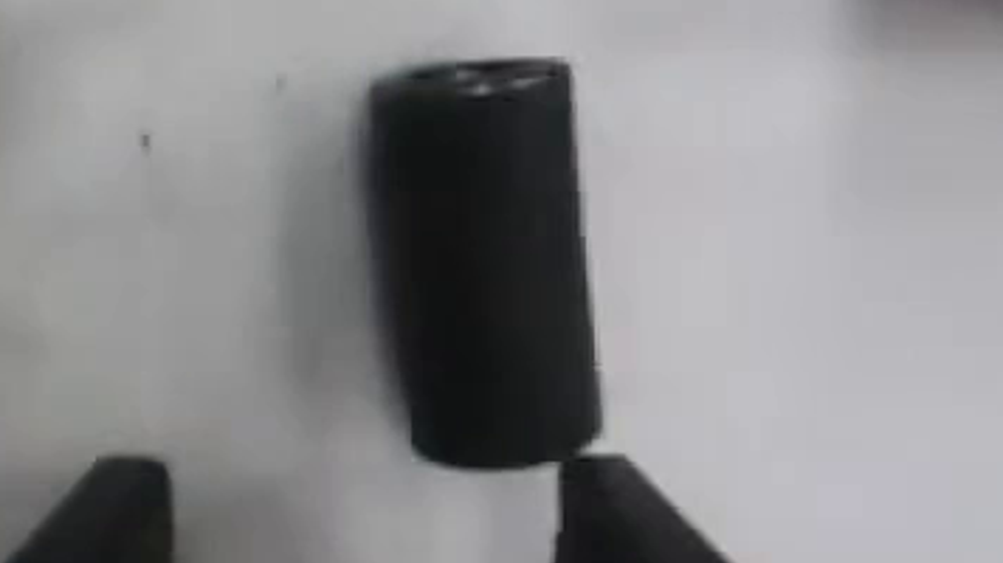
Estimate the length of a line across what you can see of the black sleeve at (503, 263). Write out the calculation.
True span ≈ 2.0 cm
Edge pixels: (372, 275), (583, 257)
Span in pixels = √((583 − 372)² + (275 − 257)²) = 212 px
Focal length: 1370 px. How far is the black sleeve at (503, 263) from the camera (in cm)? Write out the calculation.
Distance from the camera = focal length × true span / span in pixels = 1370 × 2.0 / 212 = 12.9 cm
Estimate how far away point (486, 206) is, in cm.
11.8
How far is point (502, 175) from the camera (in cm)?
11.7
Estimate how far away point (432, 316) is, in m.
0.122
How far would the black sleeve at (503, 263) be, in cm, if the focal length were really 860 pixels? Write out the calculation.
Distance from the camera = focal length × true span / span in pixels = 860 × 2.0 / 212 = 8.1 cm
